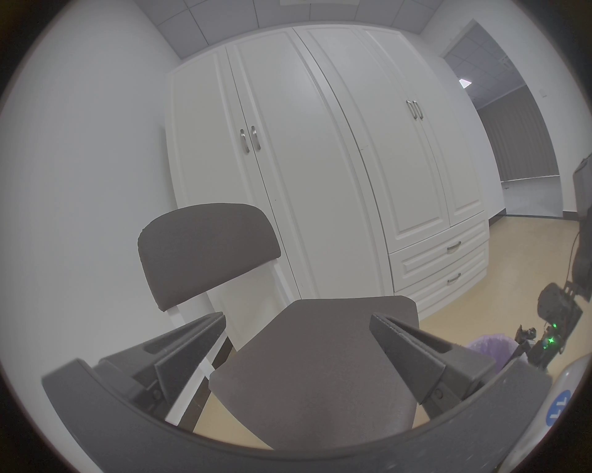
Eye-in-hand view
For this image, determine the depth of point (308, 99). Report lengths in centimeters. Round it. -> ~54 cm
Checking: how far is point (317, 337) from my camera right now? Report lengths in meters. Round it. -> ~0.31 m
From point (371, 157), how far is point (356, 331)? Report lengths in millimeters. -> ~613 mm
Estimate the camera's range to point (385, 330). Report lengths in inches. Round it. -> ~3 in
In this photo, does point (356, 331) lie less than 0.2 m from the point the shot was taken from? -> no
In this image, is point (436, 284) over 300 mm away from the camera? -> yes
